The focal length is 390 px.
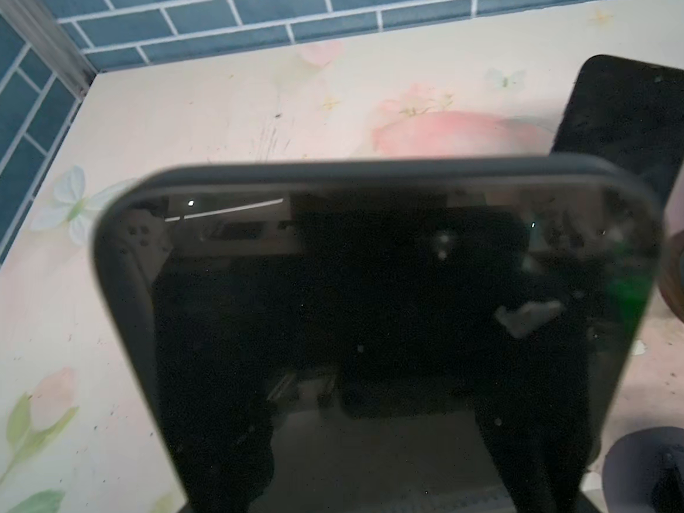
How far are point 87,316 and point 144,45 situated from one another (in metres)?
0.390

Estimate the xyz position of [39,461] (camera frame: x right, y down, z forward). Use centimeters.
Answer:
(-22.8, 14.5, 32.6)

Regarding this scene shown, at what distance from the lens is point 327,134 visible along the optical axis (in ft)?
1.420

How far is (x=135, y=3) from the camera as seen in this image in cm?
54.3

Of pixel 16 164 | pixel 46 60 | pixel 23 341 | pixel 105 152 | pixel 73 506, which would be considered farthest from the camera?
pixel 46 60

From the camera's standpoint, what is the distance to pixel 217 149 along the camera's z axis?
459 mm

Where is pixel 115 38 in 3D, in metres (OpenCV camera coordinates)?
(-0.309, -0.283, 0.585)

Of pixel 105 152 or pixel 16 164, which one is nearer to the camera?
pixel 105 152

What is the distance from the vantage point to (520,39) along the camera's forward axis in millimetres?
441

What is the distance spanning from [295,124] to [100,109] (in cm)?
27.1

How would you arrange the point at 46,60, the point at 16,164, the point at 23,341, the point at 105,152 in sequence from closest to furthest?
1. the point at 23,341
2. the point at 105,152
3. the point at 16,164
4. the point at 46,60

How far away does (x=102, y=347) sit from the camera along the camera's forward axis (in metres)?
0.365

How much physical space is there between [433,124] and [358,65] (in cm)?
13.7

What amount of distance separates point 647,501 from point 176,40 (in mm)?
691

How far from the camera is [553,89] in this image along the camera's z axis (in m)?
0.394

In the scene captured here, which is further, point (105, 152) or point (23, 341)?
point (105, 152)

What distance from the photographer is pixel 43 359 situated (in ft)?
1.224

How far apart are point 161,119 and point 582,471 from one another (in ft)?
1.786

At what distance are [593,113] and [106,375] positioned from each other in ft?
1.336

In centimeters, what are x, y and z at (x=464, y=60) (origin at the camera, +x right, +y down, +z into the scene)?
(14.4, -21.1, 44.3)

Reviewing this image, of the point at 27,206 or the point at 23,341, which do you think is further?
the point at 27,206

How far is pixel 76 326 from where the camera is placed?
1.254 feet

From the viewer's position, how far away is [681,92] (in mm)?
207
